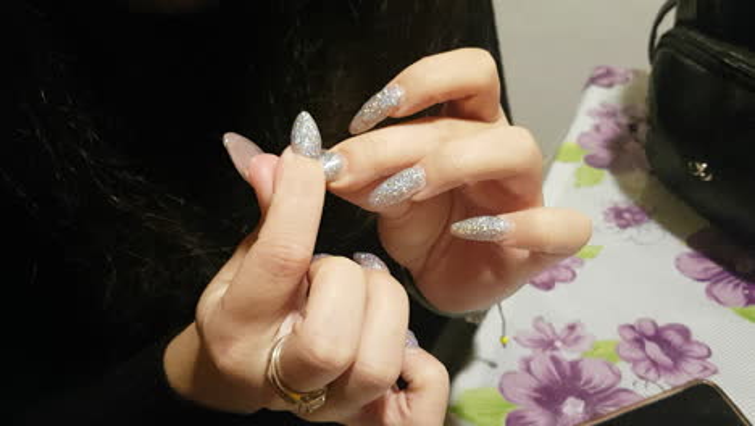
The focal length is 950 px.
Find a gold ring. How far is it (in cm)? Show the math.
Pixel: (286, 391)
Opposite edges: (270, 352), (313, 412)
Size in pixels = √((313 − 270)² + (412 − 352)²) = 74 px
Real size ≈ 1.9 cm
Distance from the camera = focal length × real size ÷ size in pixels = 950 × 1.9 ÷ 74 = 24.4 cm
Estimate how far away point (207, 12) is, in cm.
26.7
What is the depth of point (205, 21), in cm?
26.8
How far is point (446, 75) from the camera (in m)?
0.266
